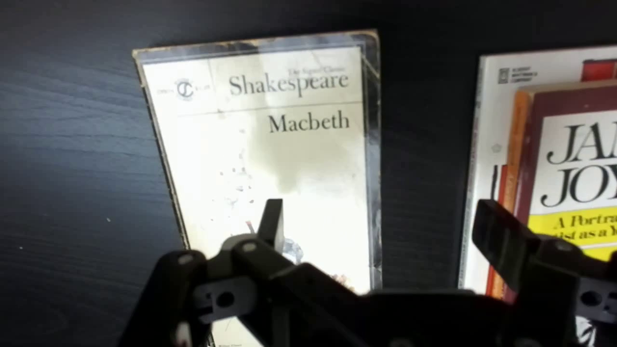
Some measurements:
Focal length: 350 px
Distance of pixel (44, 108) from the lens? Tell me briefly.
Depth: 17.8 cm.
Distance of the Macbeth book at (311, 164) from the lens? Tell me briefly.
Depth: 18.8 cm.
Distance of pixel (316, 312) from the lens? Tell me briefly.
Depth: 8.0 cm.
Distance of pixel (296, 169) from the lens? Tell me briefly.
Depth: 18.9 cm.
Distance of pixel (422, 75) from the lens? Tell me briefly.
Depth: 17.8 cm.
Distance of pixel (171, 30) from the lens? Tell me briefly.
Depth: 16.6 cm.
What distance is pixel (442, 84) from the camera at? Answer in a sentence.
It's about 17.9 cm away.
